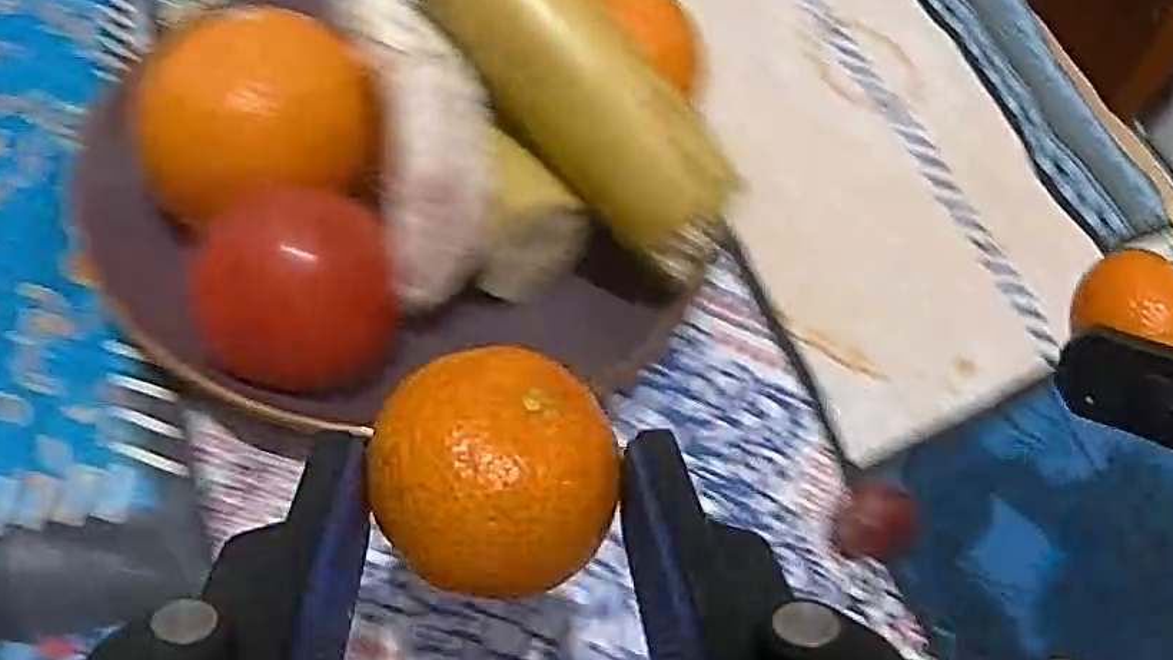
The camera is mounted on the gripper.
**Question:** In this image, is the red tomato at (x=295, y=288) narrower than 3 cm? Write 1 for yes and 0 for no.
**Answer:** 0

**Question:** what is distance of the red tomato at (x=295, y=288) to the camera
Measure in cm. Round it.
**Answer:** 19 cm

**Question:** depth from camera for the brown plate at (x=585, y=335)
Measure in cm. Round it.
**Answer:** 23 cm

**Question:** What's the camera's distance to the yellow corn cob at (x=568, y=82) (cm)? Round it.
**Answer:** 22 cm

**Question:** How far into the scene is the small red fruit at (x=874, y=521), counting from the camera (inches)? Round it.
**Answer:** 8 in

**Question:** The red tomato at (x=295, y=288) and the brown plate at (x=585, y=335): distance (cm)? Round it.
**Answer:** 8 cm

